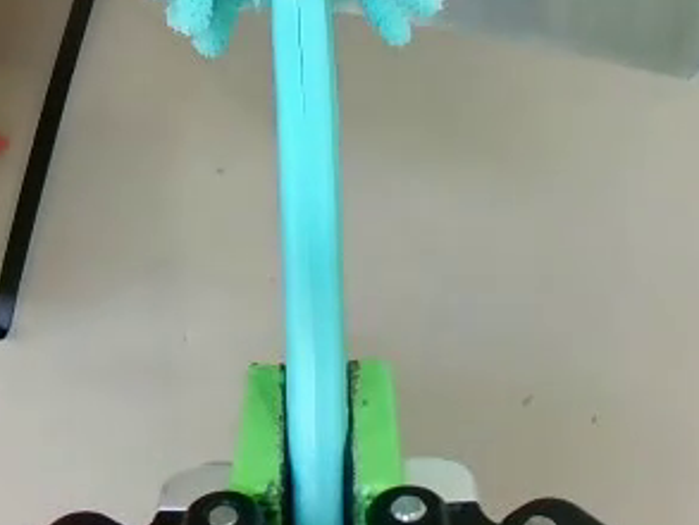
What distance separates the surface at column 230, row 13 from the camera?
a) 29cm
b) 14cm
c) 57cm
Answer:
b) 14cm
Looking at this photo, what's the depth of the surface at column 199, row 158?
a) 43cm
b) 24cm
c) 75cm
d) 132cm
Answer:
a) 43cm
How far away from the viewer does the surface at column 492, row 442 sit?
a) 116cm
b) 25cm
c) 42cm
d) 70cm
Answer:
c) 42cm
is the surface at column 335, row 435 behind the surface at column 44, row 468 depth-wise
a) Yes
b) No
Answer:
b) No
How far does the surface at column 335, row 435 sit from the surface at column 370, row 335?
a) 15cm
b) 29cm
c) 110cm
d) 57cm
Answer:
b) 29cm
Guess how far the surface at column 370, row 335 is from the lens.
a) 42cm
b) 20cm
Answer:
a) 42cm
